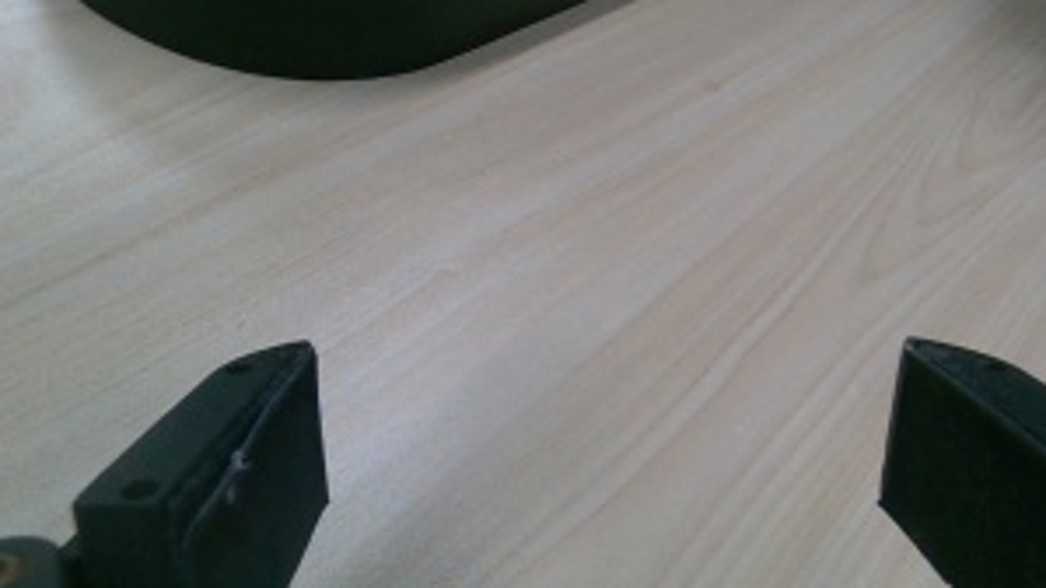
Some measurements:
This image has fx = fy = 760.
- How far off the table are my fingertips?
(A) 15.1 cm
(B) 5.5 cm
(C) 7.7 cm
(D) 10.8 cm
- B
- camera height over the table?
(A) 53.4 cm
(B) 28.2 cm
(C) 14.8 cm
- C
